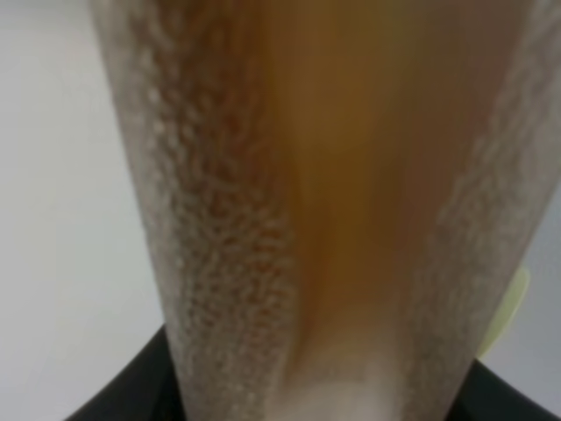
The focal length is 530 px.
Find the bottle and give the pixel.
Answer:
(333, 175)

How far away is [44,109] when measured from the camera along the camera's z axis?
15.4cm

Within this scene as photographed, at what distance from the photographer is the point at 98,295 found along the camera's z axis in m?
0.202
